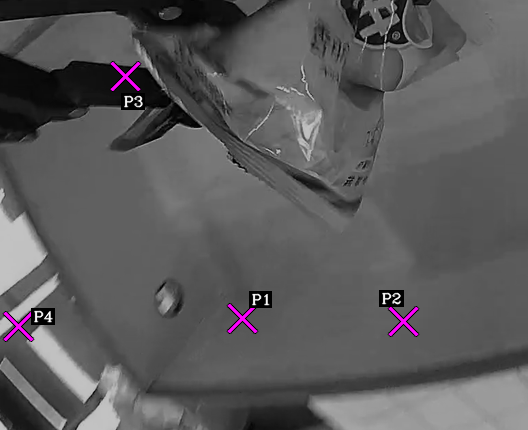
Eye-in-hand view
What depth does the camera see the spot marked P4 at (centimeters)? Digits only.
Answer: 177.5
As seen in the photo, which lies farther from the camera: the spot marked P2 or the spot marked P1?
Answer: spot marked P1
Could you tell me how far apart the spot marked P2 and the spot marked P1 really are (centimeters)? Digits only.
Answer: 11.6
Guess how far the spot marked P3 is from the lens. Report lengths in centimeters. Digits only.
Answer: 21.1
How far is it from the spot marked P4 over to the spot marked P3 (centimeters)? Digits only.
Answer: 187.3
